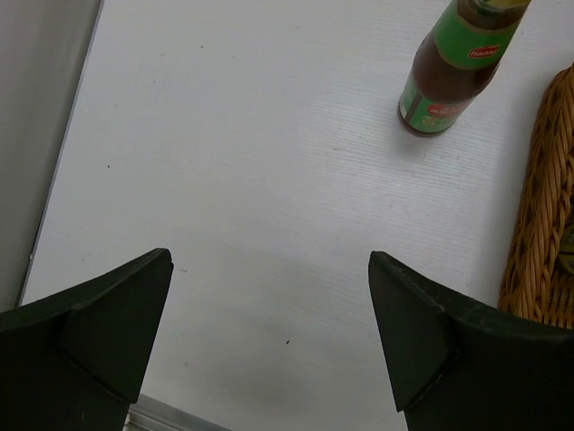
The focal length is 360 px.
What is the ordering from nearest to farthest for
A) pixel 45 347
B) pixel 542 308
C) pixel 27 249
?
pixel 45 347 → pixel 542 308 → pixel 27 249

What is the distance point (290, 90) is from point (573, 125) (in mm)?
234

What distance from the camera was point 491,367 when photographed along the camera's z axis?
6.2cm

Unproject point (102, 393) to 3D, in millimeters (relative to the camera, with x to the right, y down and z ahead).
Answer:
(-50, 48, 94)

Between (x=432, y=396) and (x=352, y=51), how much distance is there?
1.099 ft

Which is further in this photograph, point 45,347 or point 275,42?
point 275,42

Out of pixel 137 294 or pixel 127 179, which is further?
pixel 127 179

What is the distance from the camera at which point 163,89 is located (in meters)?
0.384

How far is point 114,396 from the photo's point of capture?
10.1cm

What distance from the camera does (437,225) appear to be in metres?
0.325

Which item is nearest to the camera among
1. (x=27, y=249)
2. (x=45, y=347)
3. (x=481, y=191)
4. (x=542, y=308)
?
(x=45, y=347)

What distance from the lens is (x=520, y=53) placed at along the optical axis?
1.058ft

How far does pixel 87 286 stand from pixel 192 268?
270mm

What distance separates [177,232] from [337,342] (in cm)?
19.5

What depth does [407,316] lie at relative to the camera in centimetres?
10.3

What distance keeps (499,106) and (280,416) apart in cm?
35.3

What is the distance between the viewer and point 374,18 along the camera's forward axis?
348 mm

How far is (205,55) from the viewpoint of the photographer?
37.8 centimetres

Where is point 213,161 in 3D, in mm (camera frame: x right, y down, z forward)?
(-76, -55, 368)

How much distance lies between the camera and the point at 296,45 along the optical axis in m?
0.360

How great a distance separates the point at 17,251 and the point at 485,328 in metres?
0.510

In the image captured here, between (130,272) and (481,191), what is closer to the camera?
(130,272)

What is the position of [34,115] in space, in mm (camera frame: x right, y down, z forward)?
(-297, -117, 408)
